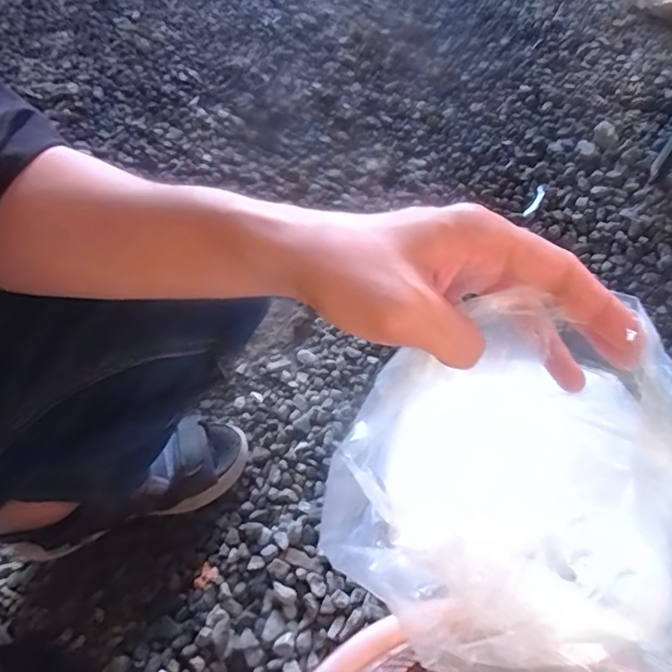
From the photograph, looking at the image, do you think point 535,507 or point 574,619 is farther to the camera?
point 535,507

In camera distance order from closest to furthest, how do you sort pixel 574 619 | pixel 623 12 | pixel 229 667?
pixel 574 619 → pixel 229 667 → pixel 623 12

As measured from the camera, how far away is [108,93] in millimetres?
1055

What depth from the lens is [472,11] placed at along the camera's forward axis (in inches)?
40.34

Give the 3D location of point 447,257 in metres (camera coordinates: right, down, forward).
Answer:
(0.050, -0.035, 0.222)

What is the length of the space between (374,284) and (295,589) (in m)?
0.521

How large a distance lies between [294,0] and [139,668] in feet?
3.937

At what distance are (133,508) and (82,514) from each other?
0.055m

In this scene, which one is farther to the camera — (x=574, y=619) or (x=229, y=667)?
(x=229, y=667)

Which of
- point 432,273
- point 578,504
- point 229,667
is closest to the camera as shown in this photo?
point 432,273

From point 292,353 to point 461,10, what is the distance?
0.836 metres

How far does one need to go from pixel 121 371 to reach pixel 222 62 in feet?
2.929

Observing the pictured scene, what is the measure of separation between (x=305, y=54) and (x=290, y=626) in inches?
38.78

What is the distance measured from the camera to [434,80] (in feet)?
3.120

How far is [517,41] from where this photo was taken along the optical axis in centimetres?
98.3

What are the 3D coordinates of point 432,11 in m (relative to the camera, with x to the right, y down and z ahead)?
(0.211, -0.710, 1.044)

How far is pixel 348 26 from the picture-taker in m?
1.033

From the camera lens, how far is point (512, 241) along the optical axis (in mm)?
223

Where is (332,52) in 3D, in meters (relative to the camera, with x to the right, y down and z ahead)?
(-0.006, -0.581, 1.013)

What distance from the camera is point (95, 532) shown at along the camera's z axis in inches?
25.18

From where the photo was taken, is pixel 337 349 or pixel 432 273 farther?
pixel 337 349

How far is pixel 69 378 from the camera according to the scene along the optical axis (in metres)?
0.380

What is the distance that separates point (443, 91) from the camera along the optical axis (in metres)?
0.938
